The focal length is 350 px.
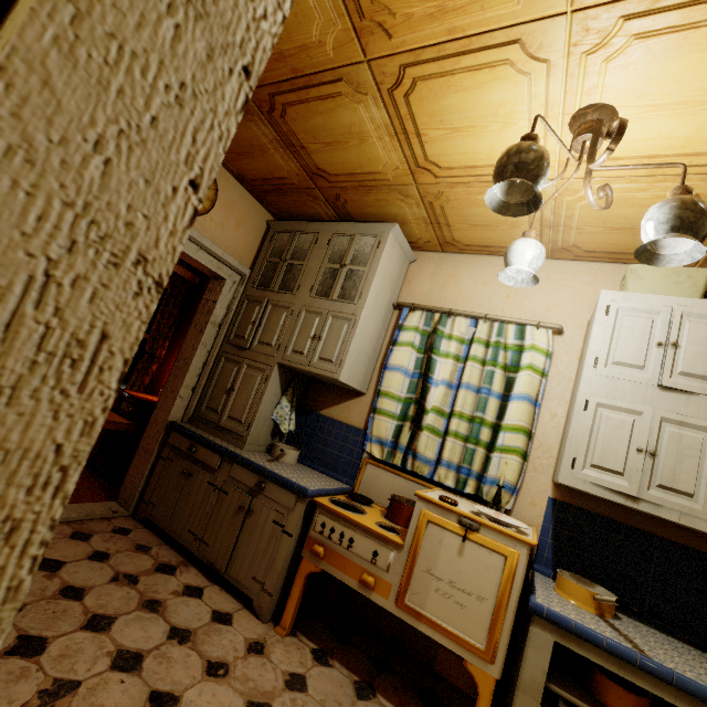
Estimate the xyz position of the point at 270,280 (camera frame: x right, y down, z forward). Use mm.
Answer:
(-755, -665, 3201)

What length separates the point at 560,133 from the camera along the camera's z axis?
67.0 inches

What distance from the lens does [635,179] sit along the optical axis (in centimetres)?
181

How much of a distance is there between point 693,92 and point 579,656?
2687 mm

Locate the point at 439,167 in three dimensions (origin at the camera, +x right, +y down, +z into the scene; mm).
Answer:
(525, -1141, 2166)

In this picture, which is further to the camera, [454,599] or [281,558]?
[281,558]

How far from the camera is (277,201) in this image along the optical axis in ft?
10.5

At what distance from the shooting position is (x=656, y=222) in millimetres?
1305

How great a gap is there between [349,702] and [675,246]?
2.53 m

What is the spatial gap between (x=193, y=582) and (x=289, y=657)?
797 mm

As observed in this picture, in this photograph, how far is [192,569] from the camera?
2.43m

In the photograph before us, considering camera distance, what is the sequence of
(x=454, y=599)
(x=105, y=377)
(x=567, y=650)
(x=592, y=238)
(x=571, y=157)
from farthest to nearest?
1. (x=592, y=238)
2. (x=567, y=650)
3. (x=454, y=599)
4. (x=571, y=157)
5. (x=105, y=377)

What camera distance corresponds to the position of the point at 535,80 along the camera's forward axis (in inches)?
59.5

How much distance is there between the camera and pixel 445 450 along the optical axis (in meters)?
2.52

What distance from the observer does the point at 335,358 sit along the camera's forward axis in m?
2.67

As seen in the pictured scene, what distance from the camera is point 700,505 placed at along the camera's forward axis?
1.59 metres

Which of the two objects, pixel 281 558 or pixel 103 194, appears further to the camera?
pixel 281 558

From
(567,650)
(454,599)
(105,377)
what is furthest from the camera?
(567,650)

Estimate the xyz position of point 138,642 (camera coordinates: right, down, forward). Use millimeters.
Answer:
(-1026, 1380, 1688)

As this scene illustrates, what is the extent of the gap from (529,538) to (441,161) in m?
2.13

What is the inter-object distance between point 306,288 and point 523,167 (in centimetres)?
200

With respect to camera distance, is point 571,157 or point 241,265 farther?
point 241,265

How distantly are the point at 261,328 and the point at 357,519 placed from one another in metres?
1.75
